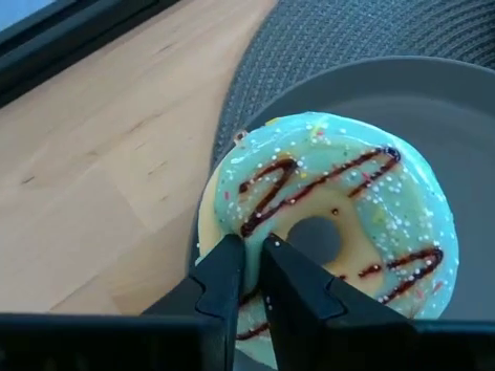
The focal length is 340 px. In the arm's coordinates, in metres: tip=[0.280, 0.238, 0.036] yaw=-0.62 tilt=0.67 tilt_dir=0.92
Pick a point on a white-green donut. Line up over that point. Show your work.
White-green donut: pixel (351, 210)
Where the gripper would land: (239, 264)
Gap right in the picture ≈ 0.030 m
Gap up in the picture ≈ 0.010 m
Picture right, in the arm's axes = (cos(yaw), sin(yaw)) = (cos(-0.62), sin(-0.62)) = (0.814, -0.581)
Picture up, in the arm's axes = (-sin(yaw), cos(yaw)) = (0.581, 0.814)
Move = gap right × picture right + gap up × picture up = 0.030 × (0.814, -0.581) + 0.010 × (0.581, 0.814) = (0.030, -0.009) m
New position = tip + move = (0.280, 0.238) + (0.030, -0.009) = (0.310, 0.229) m
Distance to move = √(0.030² + (-0.009)²) = 0.031 m
Lined up already (within 0.02 m)? 0.031 ≥ 0.02, so no
